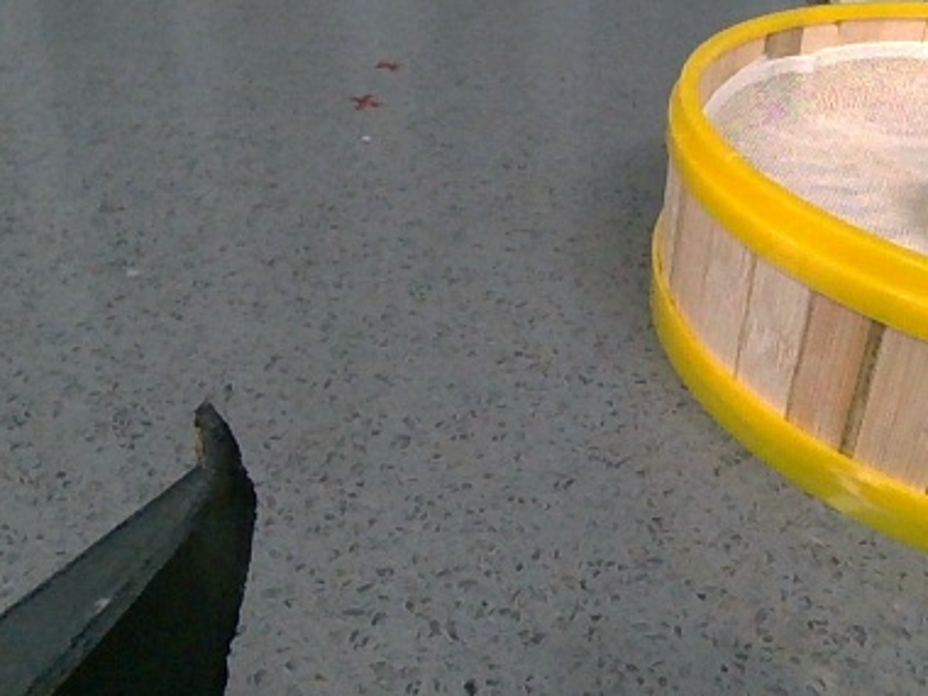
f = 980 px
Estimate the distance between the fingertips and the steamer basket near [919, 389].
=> 4.6 inches
